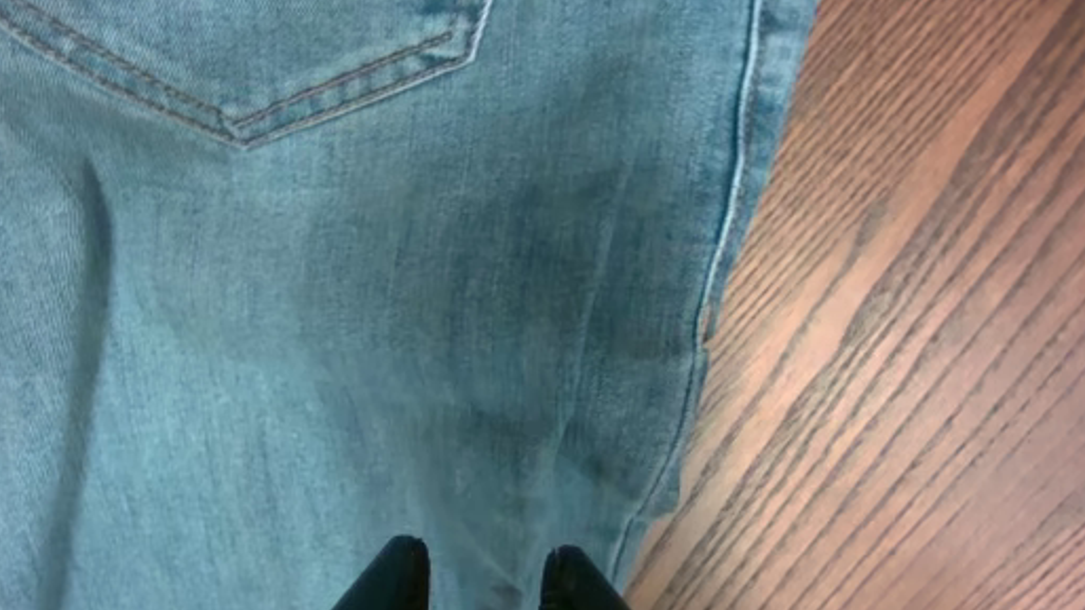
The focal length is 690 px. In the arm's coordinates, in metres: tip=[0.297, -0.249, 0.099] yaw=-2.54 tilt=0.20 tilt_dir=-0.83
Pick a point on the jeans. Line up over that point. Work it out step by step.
Jeans: at (273, 256)
Going straight down, the gripper lands at: (497, 356)
Error right in the image ≈ -0.062 m
Error up in the image ≈ 0.028 m
Image right, in the arm's axes = (cos(yaw), sin(yaw)) = (cos(-2.54), sin(-2.54)) = (-0.824, -0.566)
Image up, in the arm's axes = (-sin(yaw), cos(yaw)) = (0.566, -0.824)
Move = error right × image right + error up × image up = -0.062 × (-0.824, -0.566) + 0.028 × (0.566, -0.824) = (0.067, 0.012) m
Target = tip + move = (0.297, -0.249) + (0.067, 0.012) = (0.364, -0.237) m
Length of the move = √(0.067² + 0.012²) = 0.068 m
Lined up before the move (within 0.02 m)? 0.068 ≥ 0.02, so no
